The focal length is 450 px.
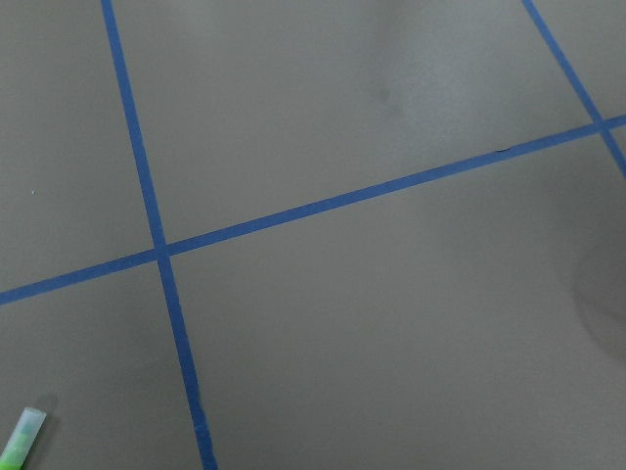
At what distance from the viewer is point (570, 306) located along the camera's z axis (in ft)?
1.189

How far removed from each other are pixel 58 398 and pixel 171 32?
334 millimetres

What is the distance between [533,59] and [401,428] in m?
0.354

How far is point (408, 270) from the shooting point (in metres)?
0.370

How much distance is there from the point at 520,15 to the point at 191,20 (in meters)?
0.322

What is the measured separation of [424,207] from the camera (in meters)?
0.386

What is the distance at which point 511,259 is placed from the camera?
0.373 meters

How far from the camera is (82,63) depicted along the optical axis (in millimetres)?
423

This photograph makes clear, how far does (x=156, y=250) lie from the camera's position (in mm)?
373

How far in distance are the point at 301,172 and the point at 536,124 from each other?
0.217 m

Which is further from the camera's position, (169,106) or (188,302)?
(169,106)

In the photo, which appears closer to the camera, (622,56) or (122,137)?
(122,137)

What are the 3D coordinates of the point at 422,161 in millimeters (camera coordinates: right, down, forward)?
(96, -66, 398)

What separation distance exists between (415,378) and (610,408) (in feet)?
0.488

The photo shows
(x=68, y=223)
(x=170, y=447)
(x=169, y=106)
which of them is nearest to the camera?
(x=170, y=447)

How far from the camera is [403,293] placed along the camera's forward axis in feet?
1.195

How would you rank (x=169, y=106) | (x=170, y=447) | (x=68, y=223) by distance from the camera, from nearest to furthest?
(x=170, y=447)
(x=68, y=223)
(x=169, y=106)

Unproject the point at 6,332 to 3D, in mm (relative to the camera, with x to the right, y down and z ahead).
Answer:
(-238, 74, 352)

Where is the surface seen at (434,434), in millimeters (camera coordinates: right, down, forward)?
(90, 145, 334)

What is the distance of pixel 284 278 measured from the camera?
367 mm

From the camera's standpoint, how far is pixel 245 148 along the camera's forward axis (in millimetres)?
400

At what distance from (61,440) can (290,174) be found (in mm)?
268

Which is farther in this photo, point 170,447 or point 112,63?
point 112,63
